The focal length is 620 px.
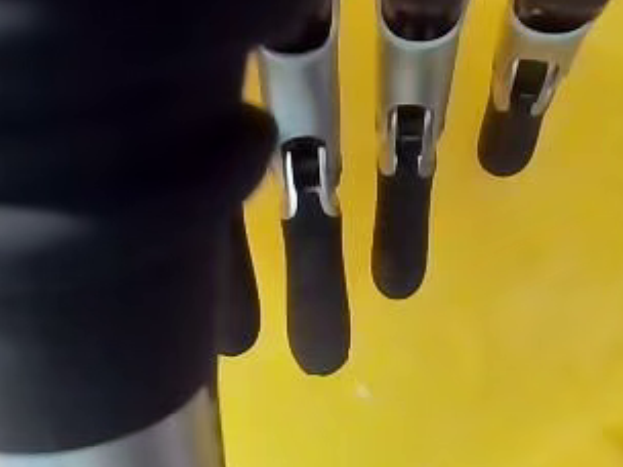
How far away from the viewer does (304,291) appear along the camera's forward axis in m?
0.146

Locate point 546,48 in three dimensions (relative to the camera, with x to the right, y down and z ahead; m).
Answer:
(0.042, -0.033, 0.116)

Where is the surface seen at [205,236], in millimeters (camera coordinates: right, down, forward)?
(-10, 0, 57)

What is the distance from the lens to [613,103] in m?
0.184

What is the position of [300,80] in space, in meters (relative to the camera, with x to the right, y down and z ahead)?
(-0.002, -0.027, 0.114)

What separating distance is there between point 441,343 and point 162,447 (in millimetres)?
156

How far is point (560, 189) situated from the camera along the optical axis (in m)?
0.191

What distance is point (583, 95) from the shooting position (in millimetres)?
180

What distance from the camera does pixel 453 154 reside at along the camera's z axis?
172 mm

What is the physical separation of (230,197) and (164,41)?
14 millimetres

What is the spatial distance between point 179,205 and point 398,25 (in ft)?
0.230

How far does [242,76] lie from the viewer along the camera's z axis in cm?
6.0

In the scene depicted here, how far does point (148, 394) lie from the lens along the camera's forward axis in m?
0.059

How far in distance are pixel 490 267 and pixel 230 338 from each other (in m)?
0.097

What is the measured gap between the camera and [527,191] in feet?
0.616

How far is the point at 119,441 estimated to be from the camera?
0.194ft
